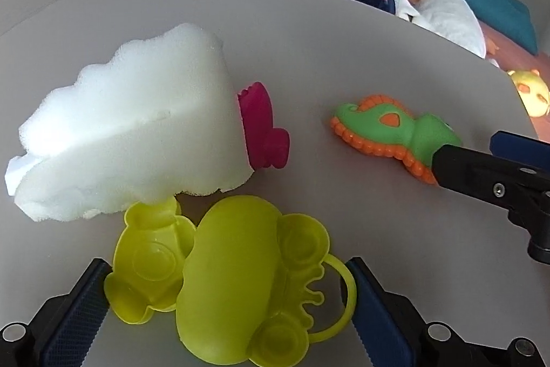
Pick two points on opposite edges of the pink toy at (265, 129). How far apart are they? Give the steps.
Actual size ≈ 3.7 cm
Edge pixels: (257, 82), (272, 167)
Size in pixels = √((272 - 257)² + (167 - 82)²) = 86 px
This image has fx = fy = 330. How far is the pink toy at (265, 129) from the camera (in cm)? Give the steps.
Distance from the camera = focal length × actual size / size in pixels = 330 × 3.7 / 86 = 14.2 cm
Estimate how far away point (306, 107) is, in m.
0.186
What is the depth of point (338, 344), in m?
0.109
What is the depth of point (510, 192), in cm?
8.7
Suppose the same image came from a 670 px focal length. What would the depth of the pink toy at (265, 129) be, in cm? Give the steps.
Distance from the camera = focal length × actual size / size in pixels = 670 × 3.7 / 86 = 28.8 cm
